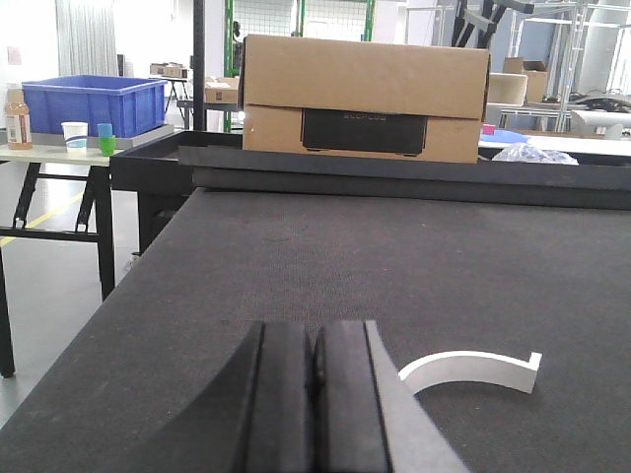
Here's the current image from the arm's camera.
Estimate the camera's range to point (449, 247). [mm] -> 693 millimetres, roughly.
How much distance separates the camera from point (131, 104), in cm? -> That's 143.9 centimetres.
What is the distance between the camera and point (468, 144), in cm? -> Close to 93.8 centimetres.
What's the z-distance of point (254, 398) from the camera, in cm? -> Looks like 8.4 centimetres.
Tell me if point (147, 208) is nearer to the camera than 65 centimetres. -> No.
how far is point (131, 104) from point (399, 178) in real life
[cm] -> ~89.4 centimetres
